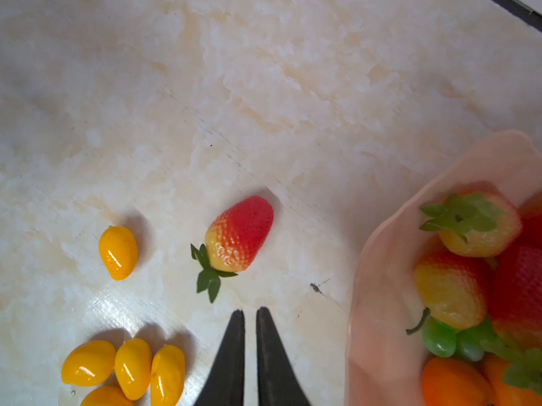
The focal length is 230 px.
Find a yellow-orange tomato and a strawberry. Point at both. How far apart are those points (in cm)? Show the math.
Yellow-orange tomato: at (117, 246), depth: about 17.6 cm
Strawberry: at (478, 224), depth: about 13.2 cm
Gap across the image: about 23.2 cm
Depth gap = 17.6 - 13.2 = 4.4 cm
Total distance = sqrt(gap across the image^2 + depth gap^2) = sqrt(23.2^2 + 4.4^2) = 23.6 cm
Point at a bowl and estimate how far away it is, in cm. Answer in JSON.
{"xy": [503, 162], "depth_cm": 14.3}
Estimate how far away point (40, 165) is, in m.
0.209
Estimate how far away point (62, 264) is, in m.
0.196
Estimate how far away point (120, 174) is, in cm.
20.5
